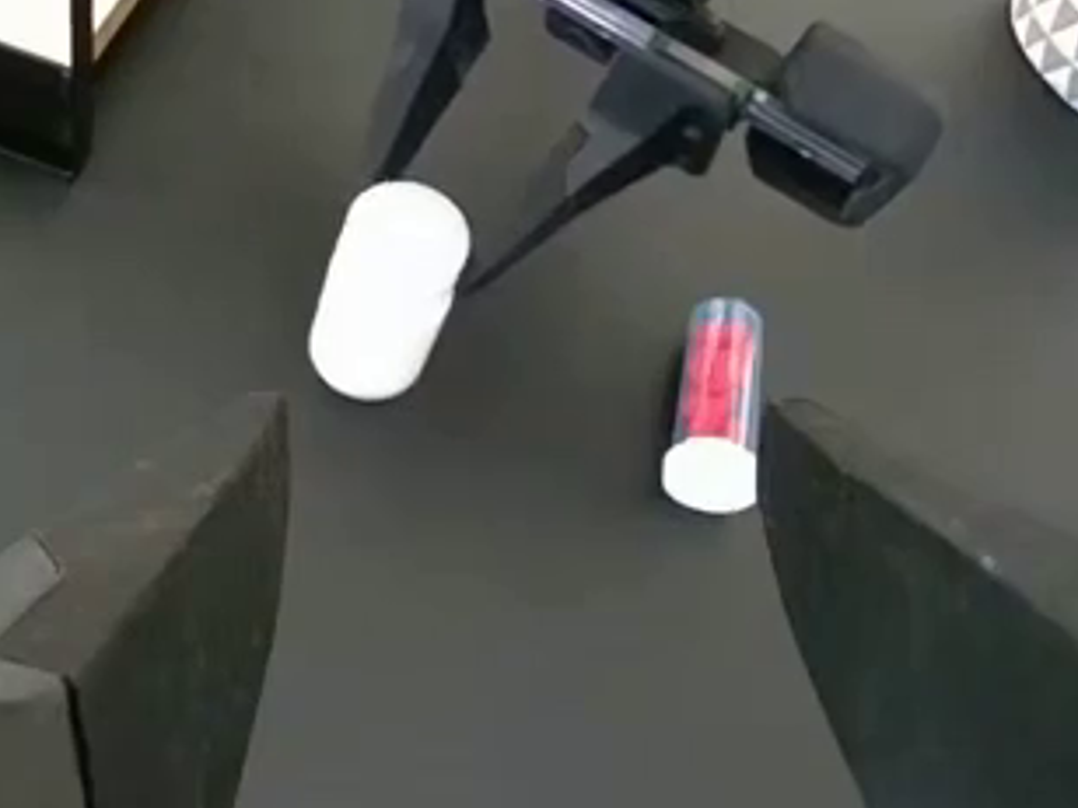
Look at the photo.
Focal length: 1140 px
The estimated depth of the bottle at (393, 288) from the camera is 28.3 cm.
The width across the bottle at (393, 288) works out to 3.6 cm.
